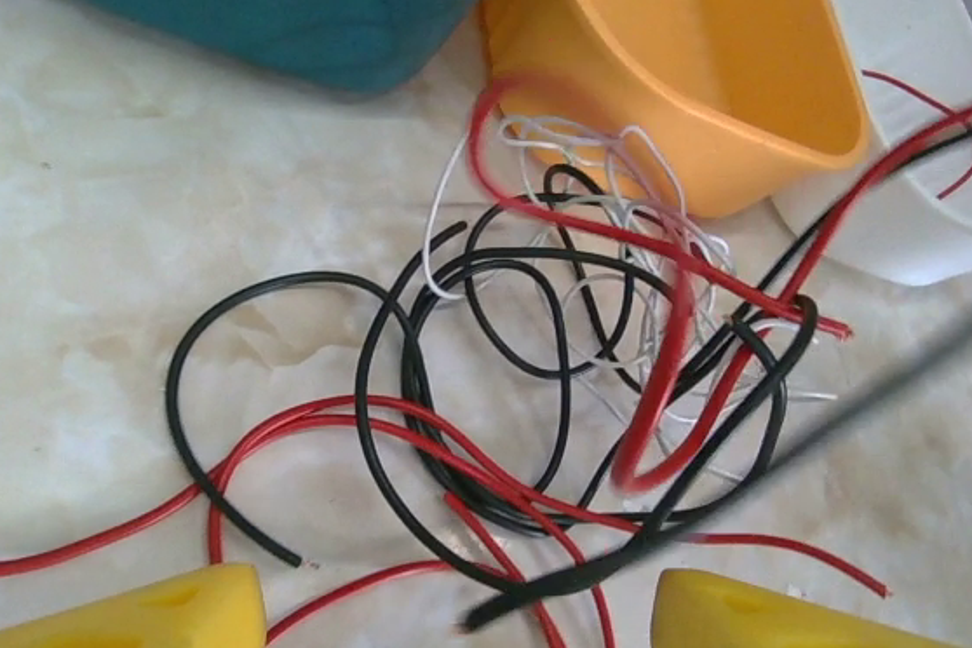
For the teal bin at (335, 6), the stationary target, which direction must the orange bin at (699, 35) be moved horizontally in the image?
left
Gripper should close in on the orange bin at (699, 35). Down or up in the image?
up
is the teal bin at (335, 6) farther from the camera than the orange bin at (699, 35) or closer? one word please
closer
